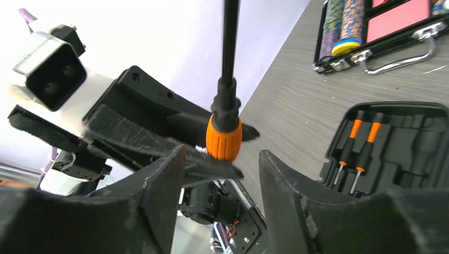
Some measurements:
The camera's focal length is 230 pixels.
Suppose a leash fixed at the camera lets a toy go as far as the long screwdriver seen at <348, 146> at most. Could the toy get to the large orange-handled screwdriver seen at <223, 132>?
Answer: yes
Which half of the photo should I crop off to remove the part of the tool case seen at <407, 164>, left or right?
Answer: right
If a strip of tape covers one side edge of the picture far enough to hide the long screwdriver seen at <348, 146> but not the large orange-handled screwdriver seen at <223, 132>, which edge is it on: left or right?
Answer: right
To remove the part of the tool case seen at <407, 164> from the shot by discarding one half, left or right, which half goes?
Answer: right
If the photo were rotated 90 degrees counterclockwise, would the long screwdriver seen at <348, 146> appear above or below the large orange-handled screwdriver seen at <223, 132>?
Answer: above
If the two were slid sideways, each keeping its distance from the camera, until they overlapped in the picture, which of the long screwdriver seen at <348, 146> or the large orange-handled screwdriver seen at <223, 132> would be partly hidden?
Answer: the long screwdriver
